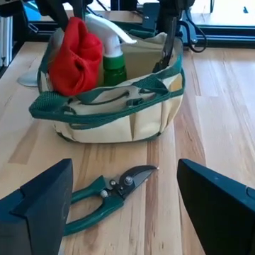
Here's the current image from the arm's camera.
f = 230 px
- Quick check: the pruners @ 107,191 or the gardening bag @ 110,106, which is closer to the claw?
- the gardening bag
